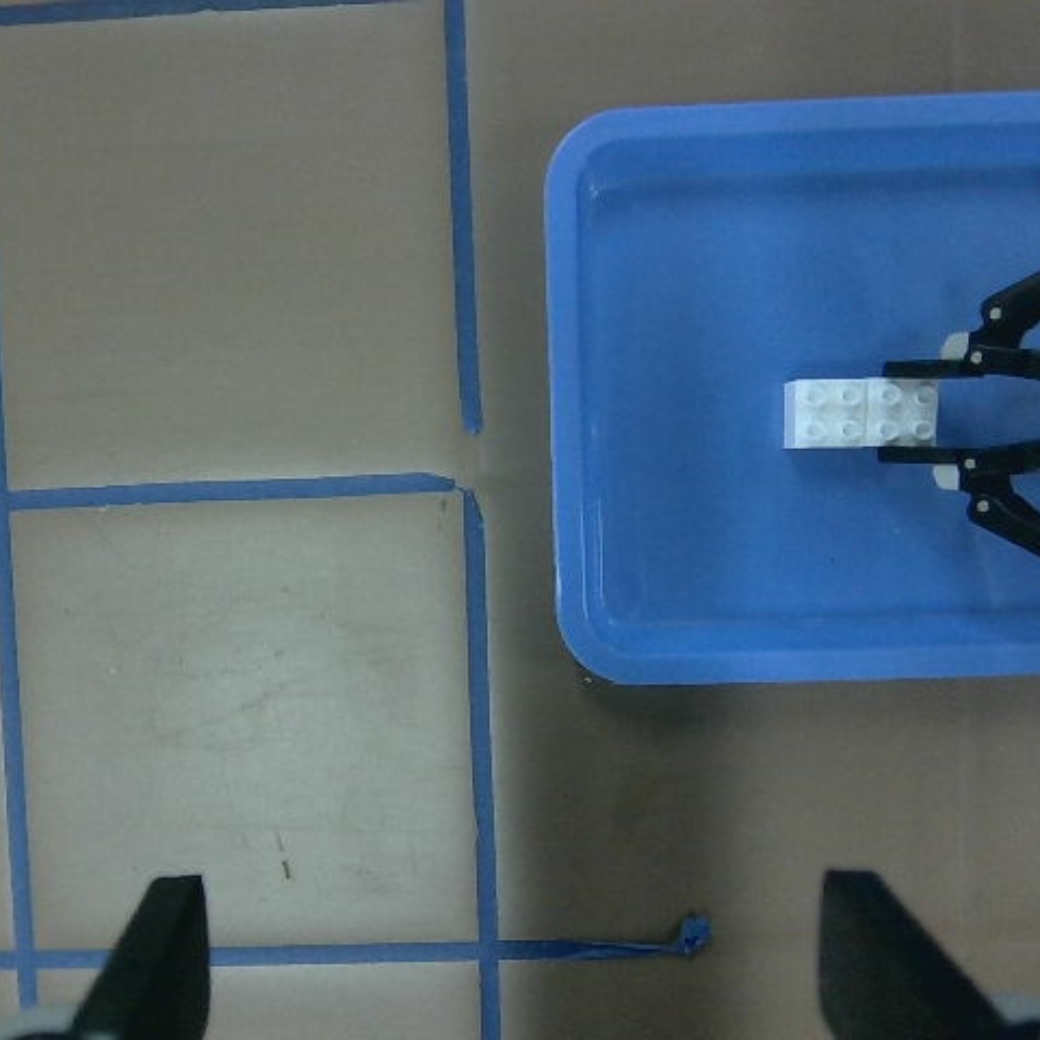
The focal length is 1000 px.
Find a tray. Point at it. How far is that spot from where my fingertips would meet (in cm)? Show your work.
Where the fingertips would meet: at (518, 883), depth ≈ 16.0 cm
Tray: at (742, 250), depth ≈ 48.9 cm
Ahead = object depth - fingertip depth = 48.9 - 16.0 = 32.9 cm
Right of the fingertips ≈ 13.3 cm
Down from the fingertips ≈ -18.9 cm
Distance = sqrt(ahead^2 + right^2 + down^2) = sqrt(32.9^2 + 13.3^2 + (-18.9)^2) = 40.2 cm
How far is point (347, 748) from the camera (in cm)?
51.1
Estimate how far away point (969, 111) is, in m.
0.44
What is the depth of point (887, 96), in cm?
48.4
